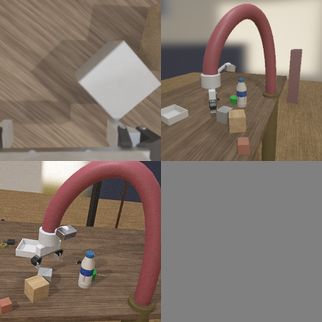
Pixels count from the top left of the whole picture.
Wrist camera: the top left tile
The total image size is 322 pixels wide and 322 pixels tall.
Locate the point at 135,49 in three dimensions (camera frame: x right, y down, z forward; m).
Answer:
(0.056, -0.032, 0.193)

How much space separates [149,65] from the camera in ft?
0.549

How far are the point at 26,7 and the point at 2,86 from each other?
0.086m

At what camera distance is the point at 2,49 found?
178 mm

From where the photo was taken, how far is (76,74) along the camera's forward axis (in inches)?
6.94

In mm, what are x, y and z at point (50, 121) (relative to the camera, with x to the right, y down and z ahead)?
(-34, 46, 199)

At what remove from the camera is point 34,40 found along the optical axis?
18.0cm

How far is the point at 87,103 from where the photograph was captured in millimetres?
199

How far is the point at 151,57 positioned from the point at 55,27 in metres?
0.095

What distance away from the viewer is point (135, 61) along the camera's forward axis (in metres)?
0.146

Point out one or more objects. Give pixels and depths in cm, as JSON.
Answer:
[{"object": "cube", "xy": [116, 78], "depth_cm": 14.7}]

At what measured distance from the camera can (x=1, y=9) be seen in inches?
6.72

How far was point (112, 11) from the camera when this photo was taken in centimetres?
18.2

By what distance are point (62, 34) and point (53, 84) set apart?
5.3cm

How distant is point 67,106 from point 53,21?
0.091 metres
